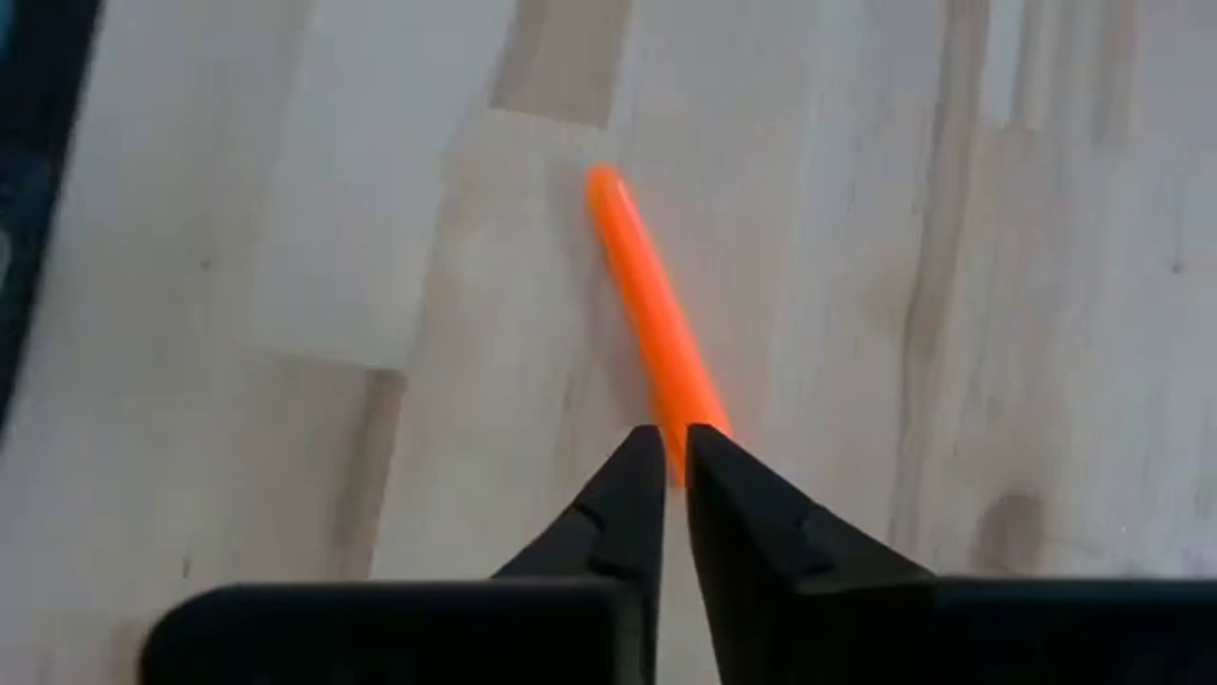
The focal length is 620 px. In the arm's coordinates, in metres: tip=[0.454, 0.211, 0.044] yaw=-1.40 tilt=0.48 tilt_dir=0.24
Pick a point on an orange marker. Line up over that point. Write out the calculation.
Orange marker: pixel (687, 398)
Where the gripper would land: (669, 439)
Gap right in the image ≈ 0.004 m
Gap up in the image ≈ 0.010 m
Image right, in the arm's axes = (cos(yaw), sin(yaw)) = (cos(-1.40), sin(-1.40)) = (0.170, -0.985)
Image up, in the arm's axes = (-sin(yaw), cos(yaw)) = (0.985, 0.170)
Move = gap right * image right + gap up * image up = 0.004 * (0.170, -0.985) + 0.010 * (0.985, 0.170) = (0.011, -0.002) m
Goal = tip + move = (0.454, 0.211) + (0.011, -0.002) = (0.465, 0.209) m
Distance to move = sqrt(0.011^2 + (-0.002)^2) = 0.011 m
Already lined up (within 0.02 m)? 0.011 < 0.02, so yes
